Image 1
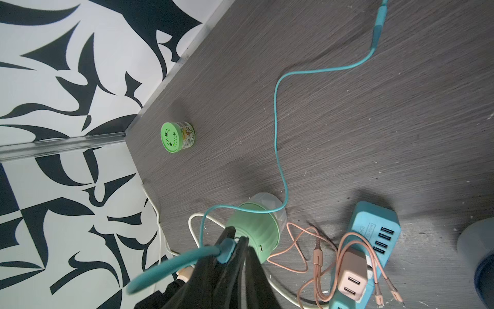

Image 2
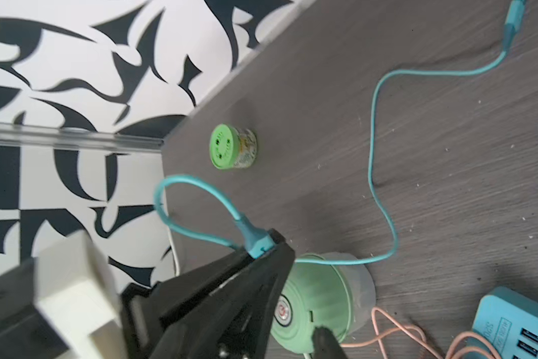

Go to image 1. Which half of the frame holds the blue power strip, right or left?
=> right
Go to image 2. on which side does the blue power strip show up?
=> right
